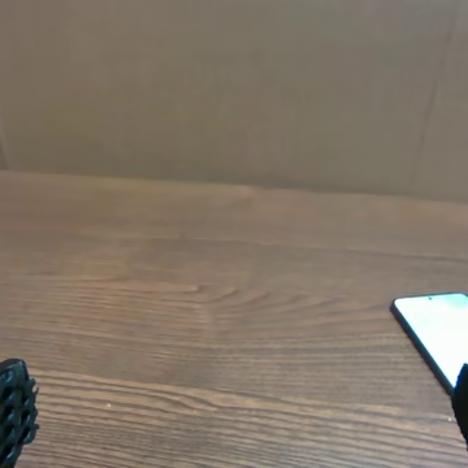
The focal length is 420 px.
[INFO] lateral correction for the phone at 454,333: Right.
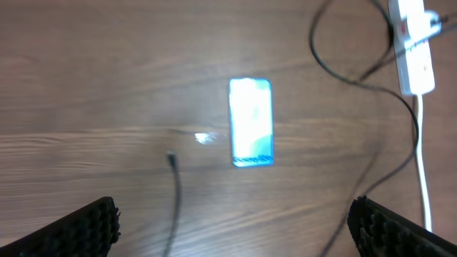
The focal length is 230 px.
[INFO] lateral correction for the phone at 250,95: Right.
